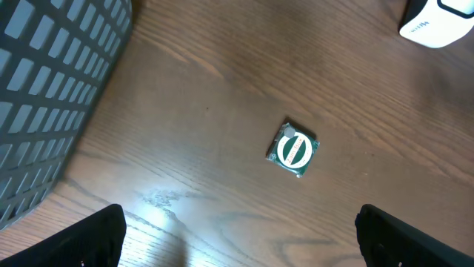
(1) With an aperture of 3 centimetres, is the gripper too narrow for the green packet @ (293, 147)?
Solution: Yep
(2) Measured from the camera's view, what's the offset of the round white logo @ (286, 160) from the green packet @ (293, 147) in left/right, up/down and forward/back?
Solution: Left by 1.1 centimetres, down by 2.0 centimetres and back by 0.1 centimetres
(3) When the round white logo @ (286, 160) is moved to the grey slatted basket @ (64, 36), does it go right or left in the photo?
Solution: Left
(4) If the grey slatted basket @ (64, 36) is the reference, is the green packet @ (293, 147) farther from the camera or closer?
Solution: Farther
